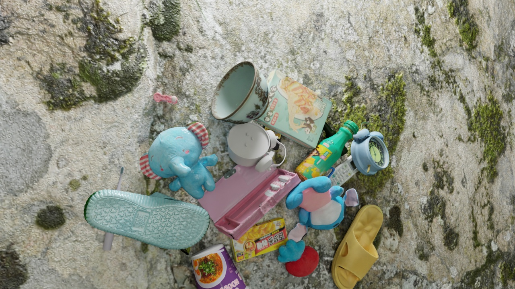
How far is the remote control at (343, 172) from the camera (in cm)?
107.6
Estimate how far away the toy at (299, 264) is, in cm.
97.5
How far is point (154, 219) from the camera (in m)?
0.801
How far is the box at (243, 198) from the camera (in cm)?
91.2
